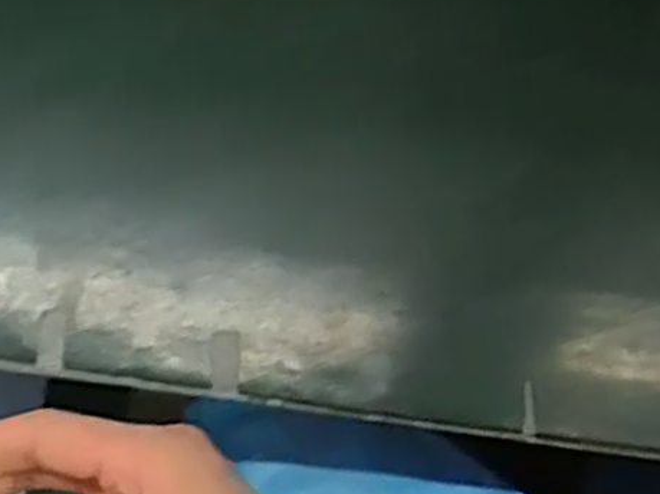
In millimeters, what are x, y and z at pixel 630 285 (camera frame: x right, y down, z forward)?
(212, 27, 698)

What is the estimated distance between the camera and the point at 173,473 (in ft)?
1.06

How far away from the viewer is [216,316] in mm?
405

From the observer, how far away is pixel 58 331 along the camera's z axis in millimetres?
406

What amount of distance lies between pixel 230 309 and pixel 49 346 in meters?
0.07

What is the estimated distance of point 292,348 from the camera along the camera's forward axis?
15.62 inches

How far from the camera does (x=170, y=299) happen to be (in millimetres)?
409

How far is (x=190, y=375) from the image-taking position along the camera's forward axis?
398 mm

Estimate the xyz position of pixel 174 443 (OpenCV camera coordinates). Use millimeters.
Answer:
(-50, 64, 328)

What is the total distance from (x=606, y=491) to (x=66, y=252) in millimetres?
274

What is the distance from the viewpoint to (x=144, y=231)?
16.49 inches

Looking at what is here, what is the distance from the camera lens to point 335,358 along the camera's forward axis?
0.40 metres

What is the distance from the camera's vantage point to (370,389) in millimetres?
404

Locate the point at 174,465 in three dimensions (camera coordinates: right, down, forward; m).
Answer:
(-0.049, 0.070, 0.324)

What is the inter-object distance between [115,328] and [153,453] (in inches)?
3.66

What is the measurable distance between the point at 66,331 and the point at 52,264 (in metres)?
0.03
